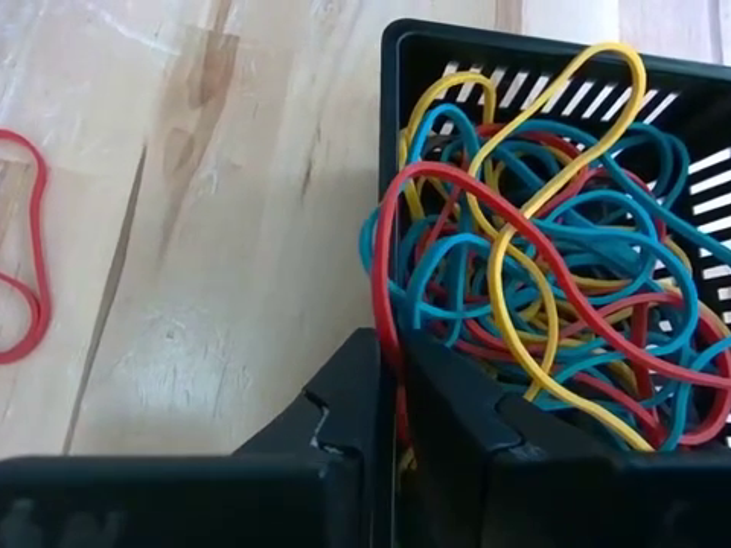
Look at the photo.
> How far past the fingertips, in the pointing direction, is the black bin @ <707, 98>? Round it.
6 cm
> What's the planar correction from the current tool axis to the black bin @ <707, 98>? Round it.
10 cm right / 5 cm up
